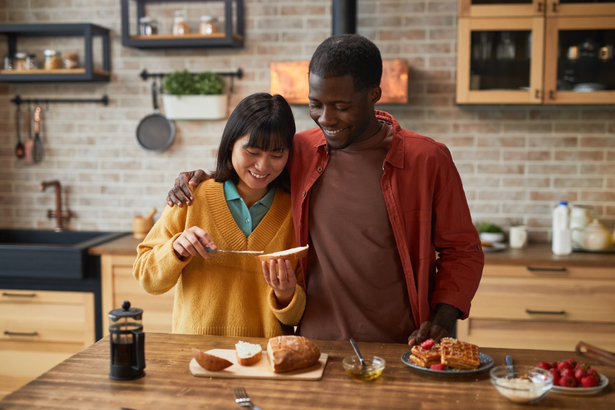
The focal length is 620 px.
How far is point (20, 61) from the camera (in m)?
3.760
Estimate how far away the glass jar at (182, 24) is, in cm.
363.9
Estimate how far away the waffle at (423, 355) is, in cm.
155.7
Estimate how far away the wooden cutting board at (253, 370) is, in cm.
153.3
